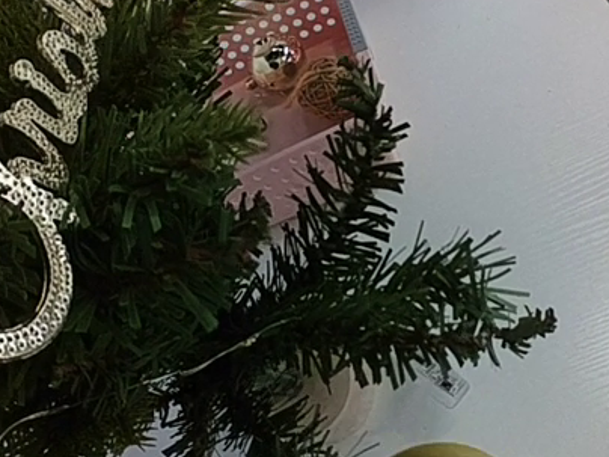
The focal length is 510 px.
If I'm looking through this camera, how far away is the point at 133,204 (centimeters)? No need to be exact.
About 8 cm.
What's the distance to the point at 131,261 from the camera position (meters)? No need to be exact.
About 0.09 m.
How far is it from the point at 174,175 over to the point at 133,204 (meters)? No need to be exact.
About 0.01 m.
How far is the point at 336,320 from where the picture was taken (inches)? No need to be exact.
About 6 in.
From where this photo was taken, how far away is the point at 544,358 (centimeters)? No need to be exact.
About 29 cm.
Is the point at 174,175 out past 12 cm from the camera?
Nope.
